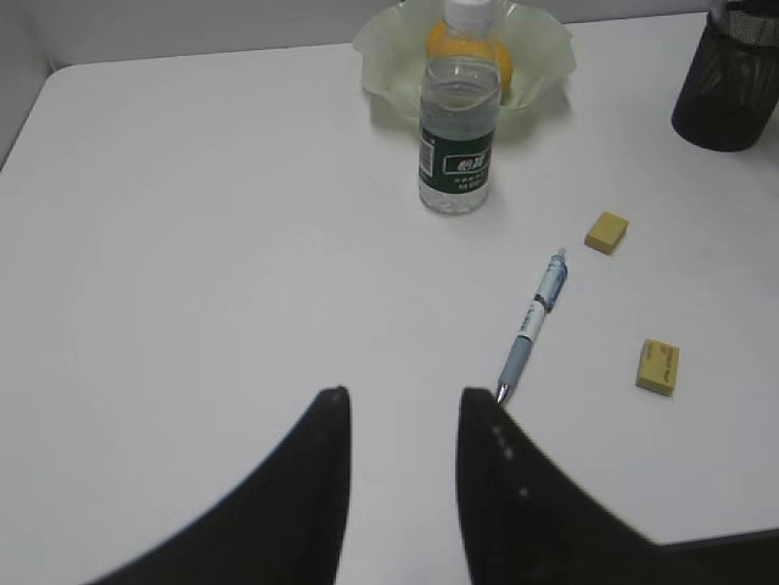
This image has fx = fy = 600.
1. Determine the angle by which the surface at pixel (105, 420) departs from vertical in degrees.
90
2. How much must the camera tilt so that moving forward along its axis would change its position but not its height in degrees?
51
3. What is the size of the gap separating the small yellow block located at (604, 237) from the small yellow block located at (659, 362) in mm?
85
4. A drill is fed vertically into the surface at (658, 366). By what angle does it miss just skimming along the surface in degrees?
81
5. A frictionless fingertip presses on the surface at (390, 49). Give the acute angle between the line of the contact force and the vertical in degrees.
60
